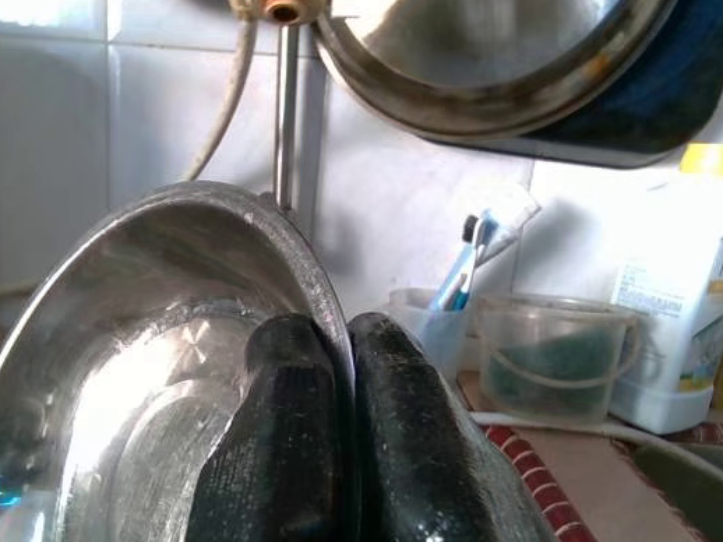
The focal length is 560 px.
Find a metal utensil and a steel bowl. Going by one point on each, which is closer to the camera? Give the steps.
Metal utensil: at (461, 50), depth ≈ 39.9 cm
Steel bowl: at (110, 397), depth ≈ 17.7 cm
Depths: 17.7 < 39.9
Closer: steel bowl
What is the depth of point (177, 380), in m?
0.166
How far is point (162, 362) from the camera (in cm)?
17.1
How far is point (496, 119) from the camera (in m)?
0.430
